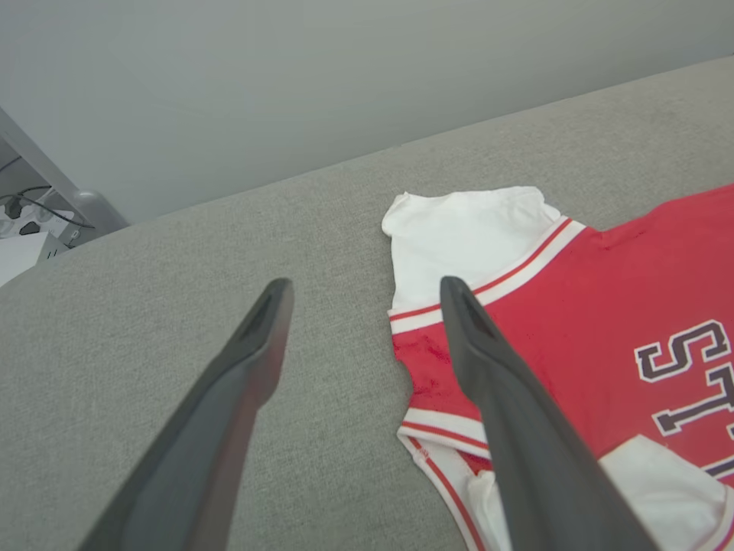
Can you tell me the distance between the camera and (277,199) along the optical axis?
35.6 centimetres

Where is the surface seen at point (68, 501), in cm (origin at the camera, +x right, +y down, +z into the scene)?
(-18.6, 14.2, 22.2)

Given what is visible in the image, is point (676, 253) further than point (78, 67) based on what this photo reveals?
No

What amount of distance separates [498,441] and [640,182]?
0.352 metres

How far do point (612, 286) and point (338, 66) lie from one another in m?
0.416

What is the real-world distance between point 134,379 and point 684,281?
15.70 inches

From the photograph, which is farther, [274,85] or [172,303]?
[274,85]

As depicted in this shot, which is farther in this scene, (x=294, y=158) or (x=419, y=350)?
(x=294, y=158)

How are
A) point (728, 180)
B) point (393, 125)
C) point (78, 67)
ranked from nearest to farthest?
point (728, 180) < point (78, 67) < point (393, 125)

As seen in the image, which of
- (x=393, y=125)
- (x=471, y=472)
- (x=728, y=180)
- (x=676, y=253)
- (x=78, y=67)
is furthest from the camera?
(x=393, y=125)

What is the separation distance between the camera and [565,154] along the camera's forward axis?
0.355 meters

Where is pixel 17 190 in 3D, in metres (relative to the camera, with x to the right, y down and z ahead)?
(-0.932, -0.227, 0.924)

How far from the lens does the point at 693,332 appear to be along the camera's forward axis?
9.84 inches

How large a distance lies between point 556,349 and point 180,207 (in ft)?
1.948

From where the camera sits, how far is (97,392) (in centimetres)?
25.7

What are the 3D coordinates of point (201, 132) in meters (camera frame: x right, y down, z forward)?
(-0.234, -0.203, 0.513)

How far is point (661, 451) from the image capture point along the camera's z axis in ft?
0.682

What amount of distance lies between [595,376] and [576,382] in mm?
13

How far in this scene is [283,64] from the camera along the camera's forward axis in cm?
46.4

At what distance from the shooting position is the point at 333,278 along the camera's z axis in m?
0.290

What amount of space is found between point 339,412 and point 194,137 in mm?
458

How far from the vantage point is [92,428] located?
0.802ft

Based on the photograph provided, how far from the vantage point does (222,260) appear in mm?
309
